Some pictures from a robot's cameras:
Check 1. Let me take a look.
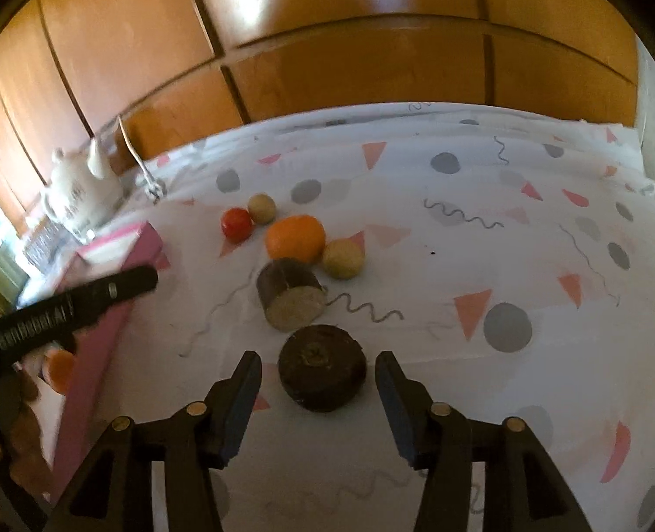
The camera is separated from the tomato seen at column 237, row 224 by 21.0 centimetres.
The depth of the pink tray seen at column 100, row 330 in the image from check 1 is 15.2 centimetres.
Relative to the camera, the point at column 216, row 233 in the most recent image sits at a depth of 23.5 centimetres.
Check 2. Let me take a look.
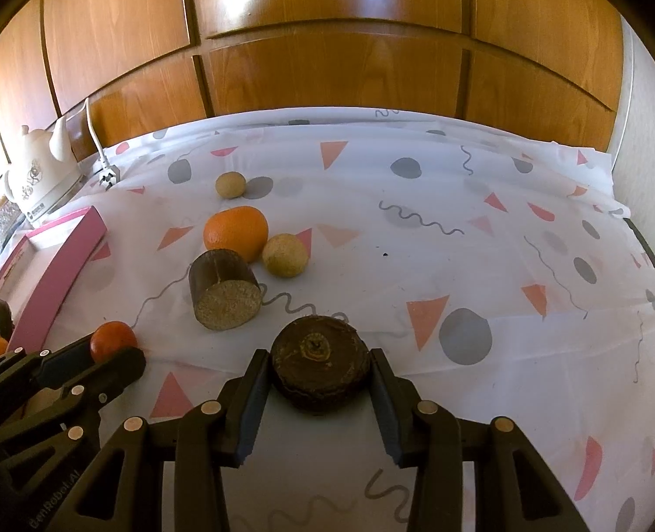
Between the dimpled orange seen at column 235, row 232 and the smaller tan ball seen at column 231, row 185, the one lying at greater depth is the smaller tan ball.
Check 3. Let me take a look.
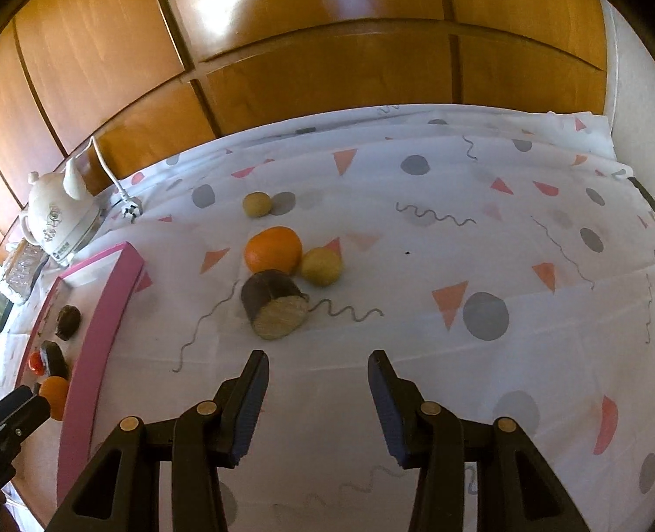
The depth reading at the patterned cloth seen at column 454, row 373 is 12.2 centimetres.
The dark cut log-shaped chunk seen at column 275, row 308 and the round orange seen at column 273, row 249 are 4.7 centimetres apart.
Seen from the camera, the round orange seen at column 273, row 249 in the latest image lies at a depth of 17.3 centimetres.
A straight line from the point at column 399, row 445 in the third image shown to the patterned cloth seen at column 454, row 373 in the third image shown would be 7.5 centimetres long.
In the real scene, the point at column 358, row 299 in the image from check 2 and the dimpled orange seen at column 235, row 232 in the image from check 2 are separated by 7.8 centimetres, point to point.
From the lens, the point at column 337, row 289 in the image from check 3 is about 17.6 centimetres away.
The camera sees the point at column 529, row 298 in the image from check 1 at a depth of 13.2 centimetres.
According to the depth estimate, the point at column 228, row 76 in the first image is 32.1 centimetres from the camera.
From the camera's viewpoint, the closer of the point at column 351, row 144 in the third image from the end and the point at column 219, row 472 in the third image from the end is the point at column 219, row 472 in the third image from the end.
